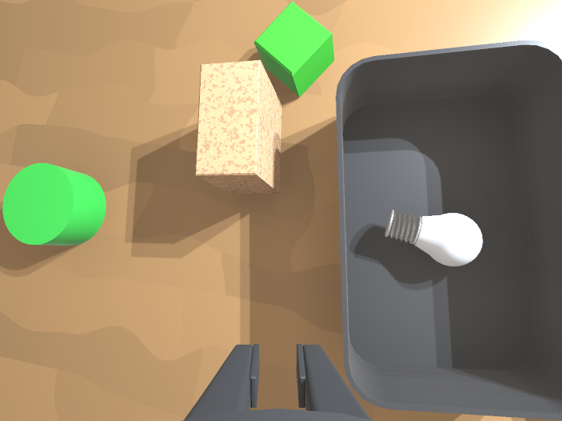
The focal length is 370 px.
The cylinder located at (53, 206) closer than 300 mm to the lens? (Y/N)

Y

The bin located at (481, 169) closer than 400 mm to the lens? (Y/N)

Y

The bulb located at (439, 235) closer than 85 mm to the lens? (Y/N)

N

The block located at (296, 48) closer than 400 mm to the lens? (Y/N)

Y

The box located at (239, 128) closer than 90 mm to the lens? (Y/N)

N

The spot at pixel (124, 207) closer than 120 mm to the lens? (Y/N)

N

